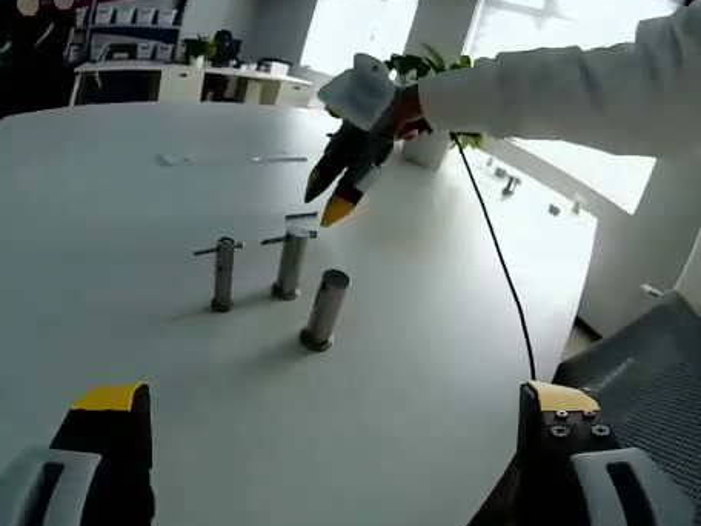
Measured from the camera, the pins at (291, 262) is 26.9cm away.
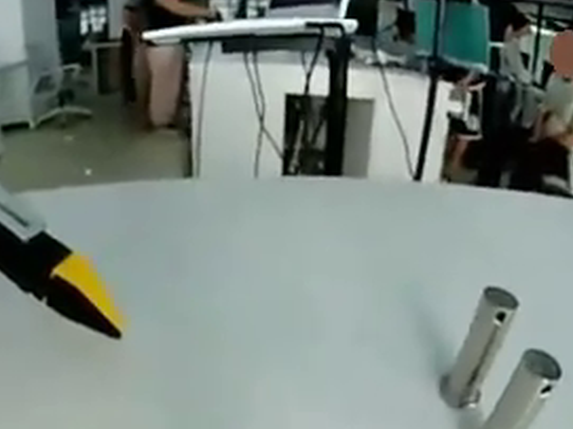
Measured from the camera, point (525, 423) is 16.0cm away.
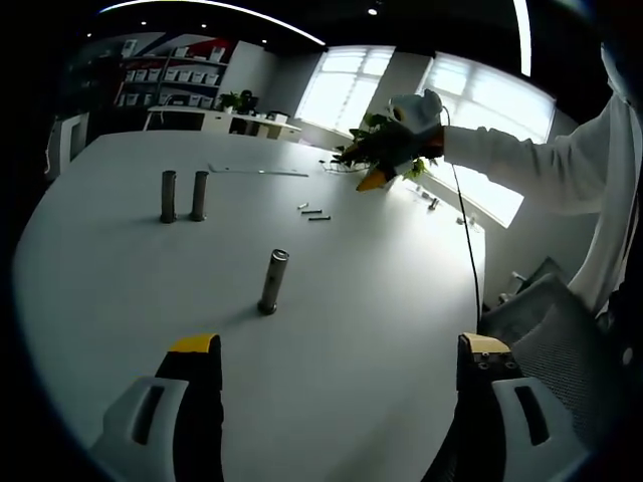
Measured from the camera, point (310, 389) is 13.4cm away.
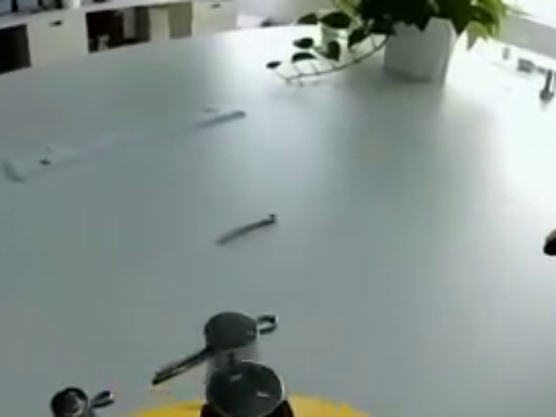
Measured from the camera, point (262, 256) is 29.6cm away.
